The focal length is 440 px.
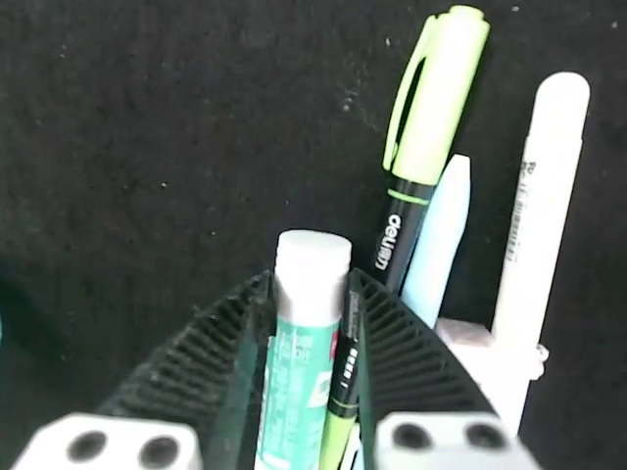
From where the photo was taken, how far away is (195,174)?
13.4 cm

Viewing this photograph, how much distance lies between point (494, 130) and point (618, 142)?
3.3 cm

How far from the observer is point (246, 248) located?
141mm

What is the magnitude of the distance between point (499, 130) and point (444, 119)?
18mm

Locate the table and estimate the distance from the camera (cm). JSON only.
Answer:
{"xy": [147, 117], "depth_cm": 13.0}

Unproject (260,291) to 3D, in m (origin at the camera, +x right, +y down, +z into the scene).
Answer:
(-0.013, 0.017, 0.121)

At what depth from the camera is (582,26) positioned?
11.2 cm

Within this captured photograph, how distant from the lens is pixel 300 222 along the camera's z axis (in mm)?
138

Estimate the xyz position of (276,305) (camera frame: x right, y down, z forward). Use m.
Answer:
(-0.009, 0.022, 0.126)

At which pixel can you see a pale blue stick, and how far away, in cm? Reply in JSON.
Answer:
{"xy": [435, 245], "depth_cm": 12.8}

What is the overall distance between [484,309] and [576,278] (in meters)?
0.027

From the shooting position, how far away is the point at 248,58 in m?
0.123

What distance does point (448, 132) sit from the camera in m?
0.119

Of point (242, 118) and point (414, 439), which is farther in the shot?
point (242, 118)

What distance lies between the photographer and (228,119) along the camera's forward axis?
12.8 centimetres

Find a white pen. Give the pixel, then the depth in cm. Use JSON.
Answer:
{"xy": [544, 187], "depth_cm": 11.9}

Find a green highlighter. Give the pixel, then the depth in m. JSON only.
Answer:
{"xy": [431, 117], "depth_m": 0.117}

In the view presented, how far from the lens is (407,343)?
0.101 metres

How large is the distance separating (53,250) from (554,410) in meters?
0.171

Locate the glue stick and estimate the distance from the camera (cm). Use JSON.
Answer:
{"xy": [308, 294], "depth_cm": 12.1}

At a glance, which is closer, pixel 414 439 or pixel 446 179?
pixel 414 439

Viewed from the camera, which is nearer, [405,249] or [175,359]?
[175,359]
